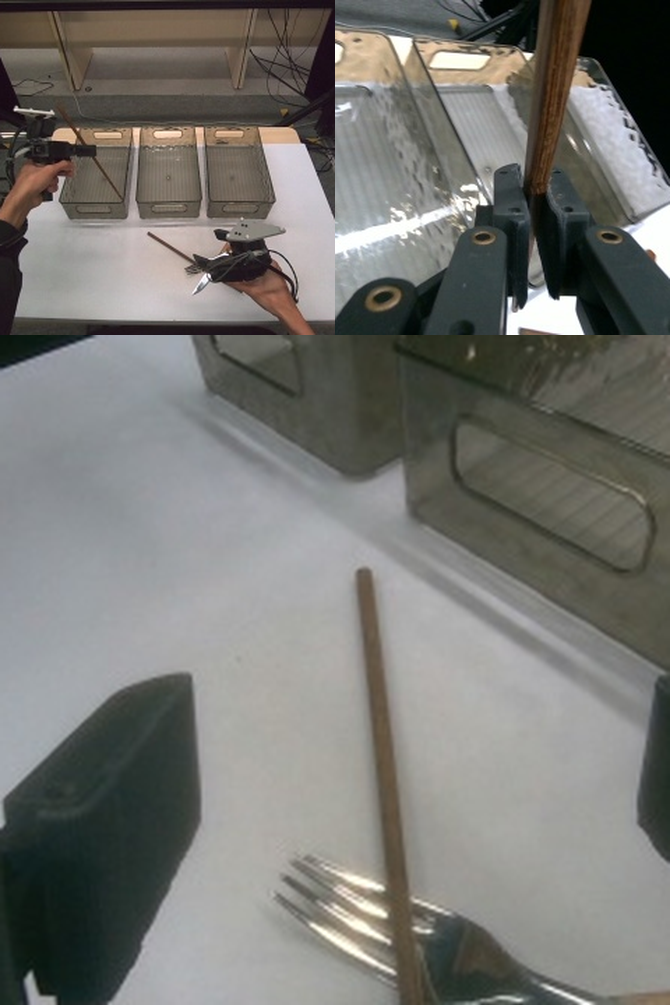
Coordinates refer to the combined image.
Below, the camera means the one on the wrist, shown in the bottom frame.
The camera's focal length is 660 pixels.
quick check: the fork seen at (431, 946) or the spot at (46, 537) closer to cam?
The fork seen at (431, 946) is closer.
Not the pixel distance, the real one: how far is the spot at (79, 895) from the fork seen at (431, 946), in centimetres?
Just about 12.7 centimetres.
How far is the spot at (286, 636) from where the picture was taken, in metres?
The camera is 0.256 metres from the spot at (286, 636).
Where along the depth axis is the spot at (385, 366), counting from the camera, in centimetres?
Close to 28.2 centimetres.
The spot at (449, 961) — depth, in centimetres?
16.8 centimetres from the camera.
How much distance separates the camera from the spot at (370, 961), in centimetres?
Approximately 17.4 centimetres.
